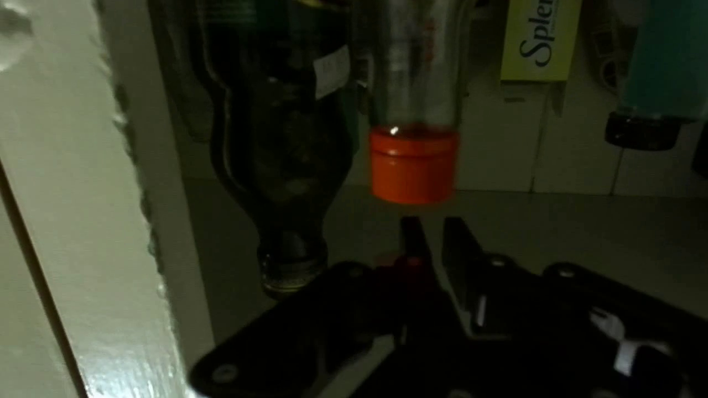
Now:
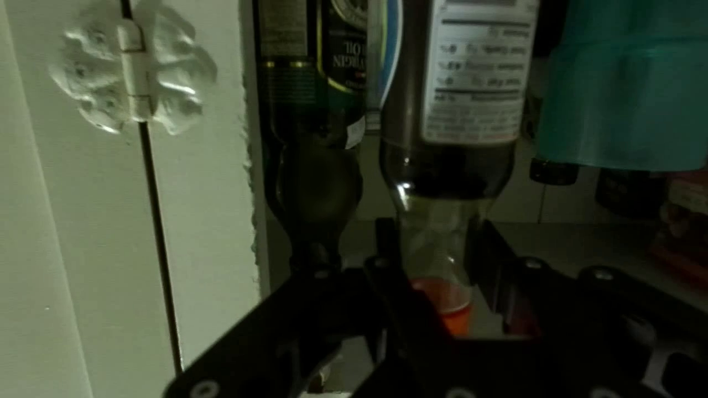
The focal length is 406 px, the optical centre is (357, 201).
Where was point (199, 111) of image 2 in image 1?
[27, 30]
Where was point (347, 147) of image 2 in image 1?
[319, 94]
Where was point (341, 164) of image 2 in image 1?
[318, 119]
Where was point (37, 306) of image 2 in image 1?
out of view
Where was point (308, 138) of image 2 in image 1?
[260, 80]
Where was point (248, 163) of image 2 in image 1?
[120, 118]
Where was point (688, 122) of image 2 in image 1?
out of view
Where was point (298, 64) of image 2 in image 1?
out of view
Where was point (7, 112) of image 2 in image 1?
out of view
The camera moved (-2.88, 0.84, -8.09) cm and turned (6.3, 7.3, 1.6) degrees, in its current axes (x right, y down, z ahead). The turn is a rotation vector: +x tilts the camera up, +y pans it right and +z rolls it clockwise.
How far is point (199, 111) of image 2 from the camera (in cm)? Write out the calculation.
Match in image 1: (27, 30)
Lens distortion: small
With the camera's turn undone = (27, 30) rotated by (-6.3, -7.3, -1.6) degrees = (-57, 74)
Disparity in x = -57 - 199 = -256 px
Pixels from centre = -57 - 357 = -414 px
Depth = (focal length * move right - pixels from centre * move ahead) / disparity = (406 * (-2.88) - (-414) * (-8.09)) / (-256) = (-1169.28 - 3349.26) / (-256) = -4518.54 / (-256) = 17.7 cm
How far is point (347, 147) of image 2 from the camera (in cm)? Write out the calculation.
Match in image 1: (319, 94)
Lens distortion: small
With the camera's turn undone = (319, 94) rotated by (-6.3, -7.3, -1.6) degrees = (265, 141)
Disparity in x = 265 - 347 = -82 px
Pixels from centre = 265 - 357 = -92 px
Depth = (focal length * move right - pixels from centre * move ahead) / disparity = (406 * (-2.88) - (-92) * (-8.09)) / (-82) = (-1169.28 - 744.28) / (-82) = -1913.56 / (-82) = 23.3 cm
